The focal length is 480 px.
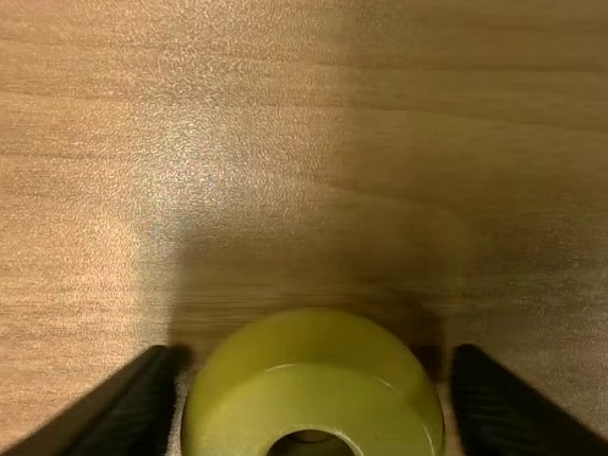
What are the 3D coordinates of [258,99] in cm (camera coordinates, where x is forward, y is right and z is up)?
(8.6, -0.8, 2.3)

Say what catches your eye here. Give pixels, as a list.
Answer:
- yellow ring (384, 406)

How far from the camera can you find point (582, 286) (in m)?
0.094

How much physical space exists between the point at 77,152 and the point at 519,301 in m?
0.090

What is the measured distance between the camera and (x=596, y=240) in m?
0.091

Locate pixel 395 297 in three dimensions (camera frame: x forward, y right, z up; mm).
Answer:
(95, 18, -14)

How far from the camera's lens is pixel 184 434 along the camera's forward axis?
0.280 ft

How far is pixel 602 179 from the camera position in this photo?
3.48 inches

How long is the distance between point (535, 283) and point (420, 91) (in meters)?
0.044

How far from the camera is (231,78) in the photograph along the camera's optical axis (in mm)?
85

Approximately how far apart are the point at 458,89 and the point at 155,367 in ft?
0.240

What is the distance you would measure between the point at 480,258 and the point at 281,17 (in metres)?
0.058

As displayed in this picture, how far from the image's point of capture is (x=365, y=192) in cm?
9.0

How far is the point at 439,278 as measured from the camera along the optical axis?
0.094 m

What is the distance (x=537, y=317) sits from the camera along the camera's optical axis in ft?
0.315
